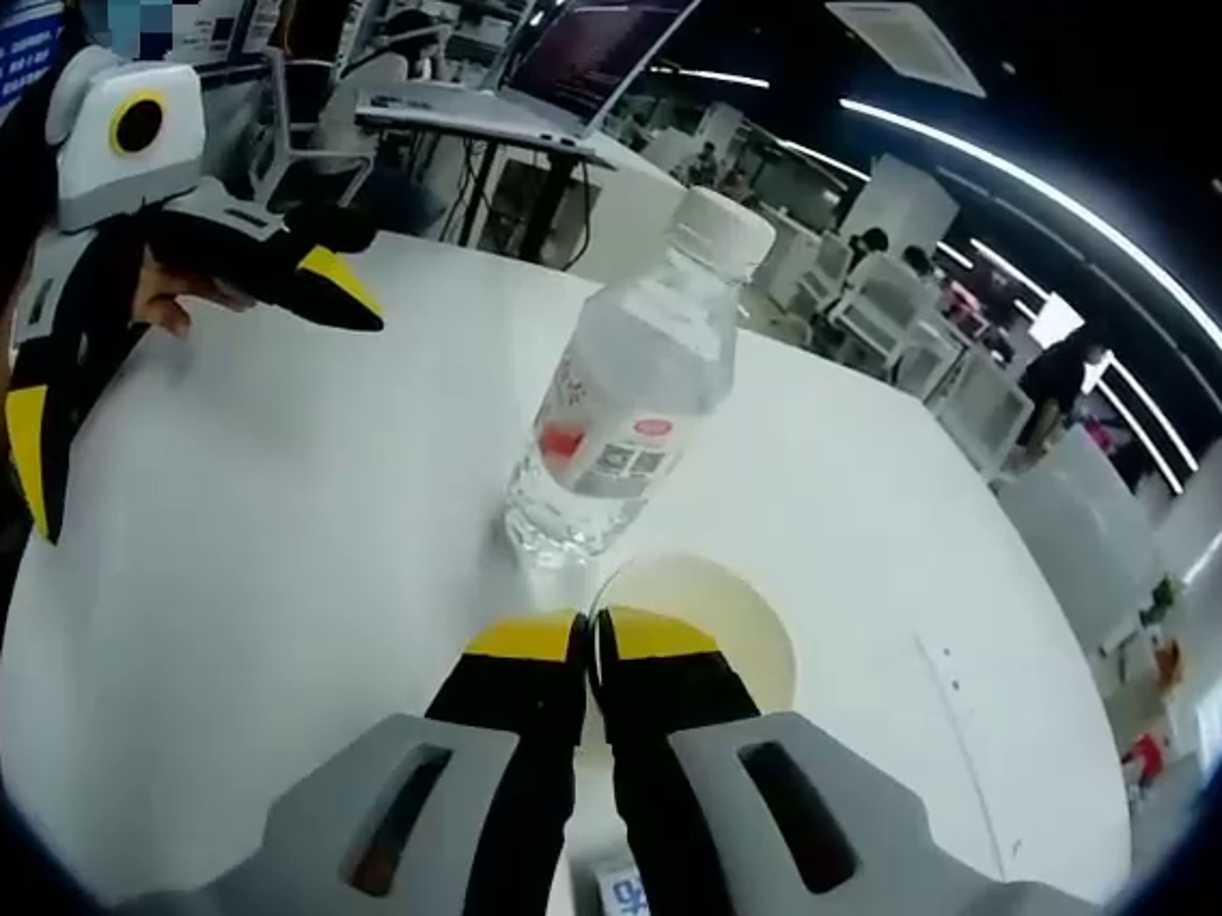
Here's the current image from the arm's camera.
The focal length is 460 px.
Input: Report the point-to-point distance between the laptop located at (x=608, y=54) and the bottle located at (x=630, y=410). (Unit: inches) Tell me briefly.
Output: 19.0 inches or so.
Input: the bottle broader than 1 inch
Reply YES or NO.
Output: YES
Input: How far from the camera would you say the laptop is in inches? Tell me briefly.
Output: About 16.2 inches.
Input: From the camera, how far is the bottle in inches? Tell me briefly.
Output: That's 5.8 inches.
